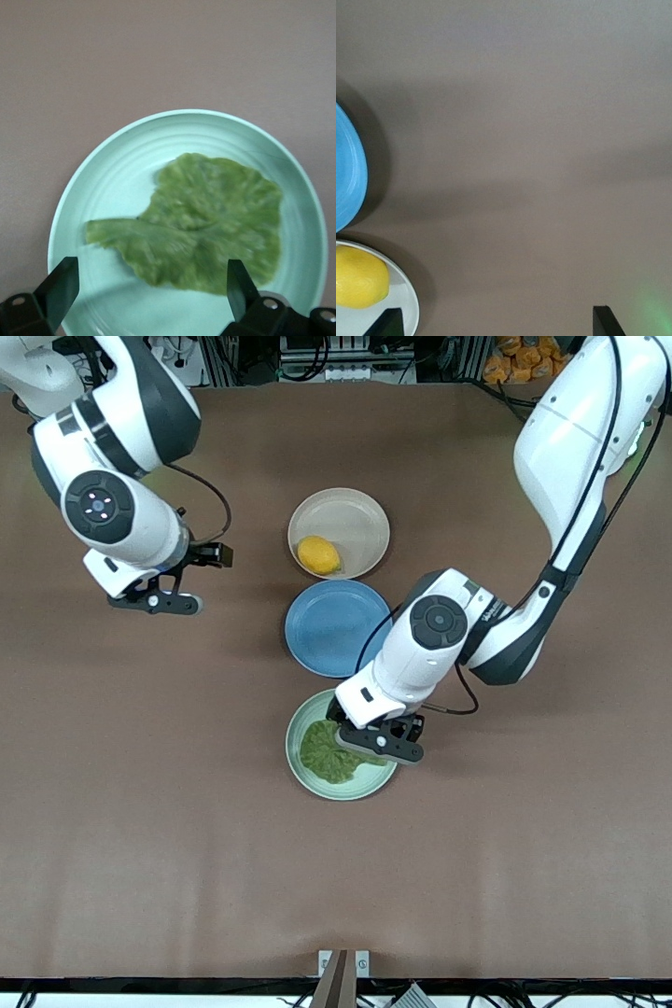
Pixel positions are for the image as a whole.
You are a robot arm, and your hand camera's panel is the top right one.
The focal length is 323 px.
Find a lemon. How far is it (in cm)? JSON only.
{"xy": [347, 276], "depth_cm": 33.9}
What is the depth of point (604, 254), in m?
0.41
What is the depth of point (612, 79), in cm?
30.7
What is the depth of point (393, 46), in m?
0.28
